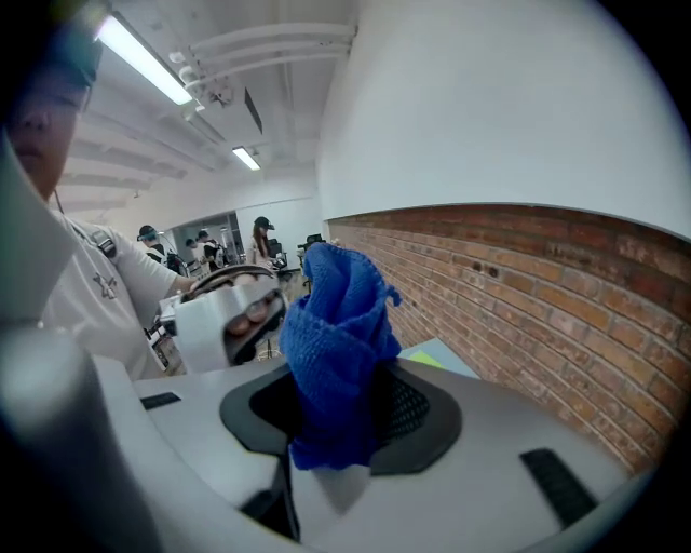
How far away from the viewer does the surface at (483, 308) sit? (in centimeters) It's roughly 49.1 centimeters from the lens.
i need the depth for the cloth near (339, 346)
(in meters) 0.075 meters.
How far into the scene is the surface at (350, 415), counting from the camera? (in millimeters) Its depth is about 76 millimeters.
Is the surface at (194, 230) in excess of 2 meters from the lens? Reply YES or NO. YES
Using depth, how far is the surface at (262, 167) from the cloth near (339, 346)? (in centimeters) About 475.2 centimeters.
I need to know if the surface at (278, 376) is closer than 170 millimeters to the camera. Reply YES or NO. YES
